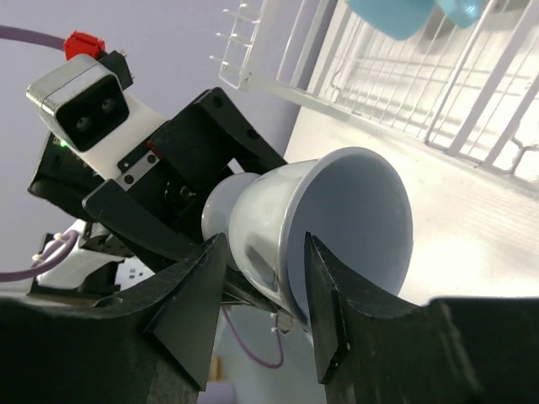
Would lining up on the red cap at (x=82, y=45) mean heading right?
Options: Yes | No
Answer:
No
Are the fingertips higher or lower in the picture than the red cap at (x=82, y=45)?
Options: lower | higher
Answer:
lower
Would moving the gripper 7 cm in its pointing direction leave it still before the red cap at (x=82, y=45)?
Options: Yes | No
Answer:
Yes
